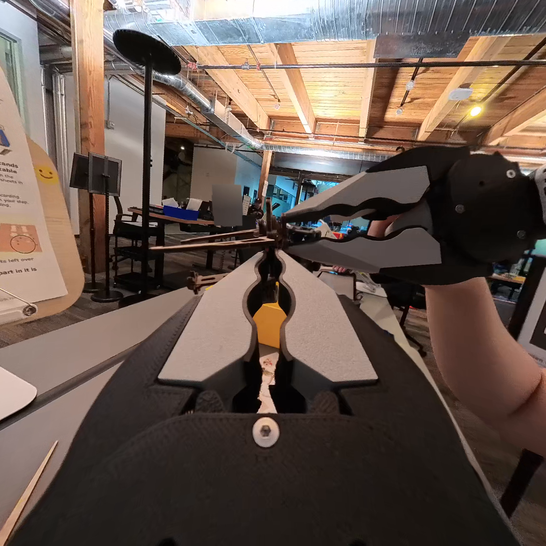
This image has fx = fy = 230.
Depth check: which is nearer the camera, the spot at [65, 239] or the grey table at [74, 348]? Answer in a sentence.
Out of the spot at [65, 239] and the grey table at [74, 348], closest to the camera is the spot at [65, 239].
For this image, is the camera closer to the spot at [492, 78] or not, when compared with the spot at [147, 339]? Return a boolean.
False
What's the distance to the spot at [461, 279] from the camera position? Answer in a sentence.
From the lens, the spot at [461, 279] is about 14.9 cm away.
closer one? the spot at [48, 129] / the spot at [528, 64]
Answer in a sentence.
Looking at the spot at [48, 129] and the spot at [528, 64], what sits nearer the lens is the spot at [528, 64].
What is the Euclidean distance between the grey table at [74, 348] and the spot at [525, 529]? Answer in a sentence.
The real-world distance between the grey table at [74, 348] and the spot at [525, 529] is approximately 176.0 cm.
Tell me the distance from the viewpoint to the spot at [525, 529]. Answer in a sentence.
The camera sees the spot at [525, 529] at a depth of 94.4 cm.
